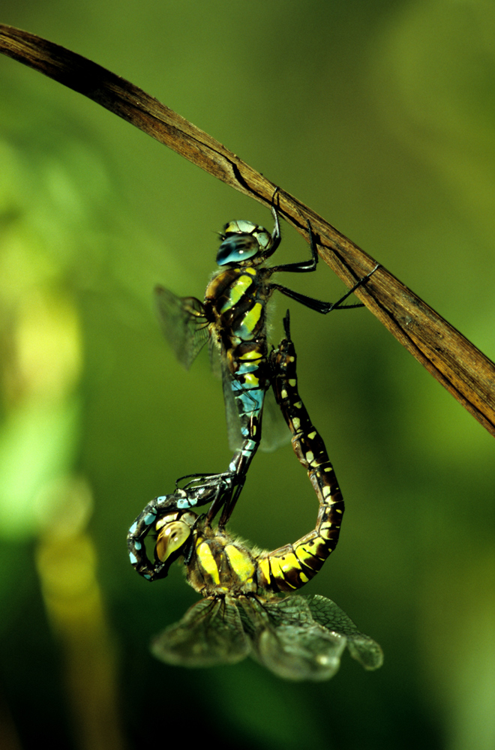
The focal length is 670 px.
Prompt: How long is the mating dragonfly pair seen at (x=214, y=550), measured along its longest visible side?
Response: Looks like 6.8 centimeters.

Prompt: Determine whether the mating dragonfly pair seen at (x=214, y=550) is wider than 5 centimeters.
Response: No

